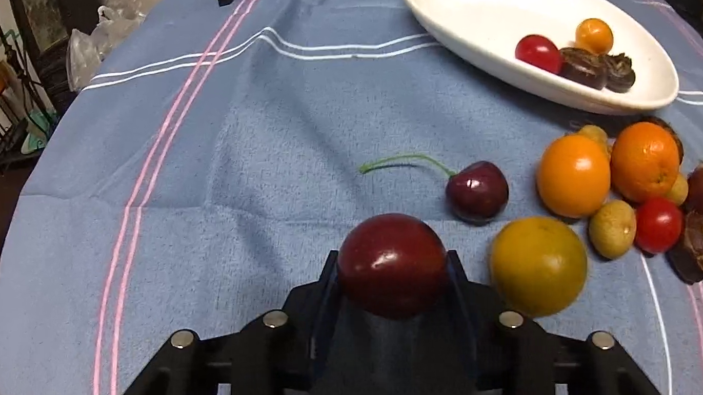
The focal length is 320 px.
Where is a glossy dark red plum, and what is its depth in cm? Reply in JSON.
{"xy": [393, 265], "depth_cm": 9.3}
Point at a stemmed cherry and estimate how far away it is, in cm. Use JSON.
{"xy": [477, 192], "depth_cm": 12.3}
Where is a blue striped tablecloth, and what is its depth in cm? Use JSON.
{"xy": [242, 133], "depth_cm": 15.0}
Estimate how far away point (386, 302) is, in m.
0.094
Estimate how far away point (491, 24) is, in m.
0.236
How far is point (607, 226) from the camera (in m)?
0.117
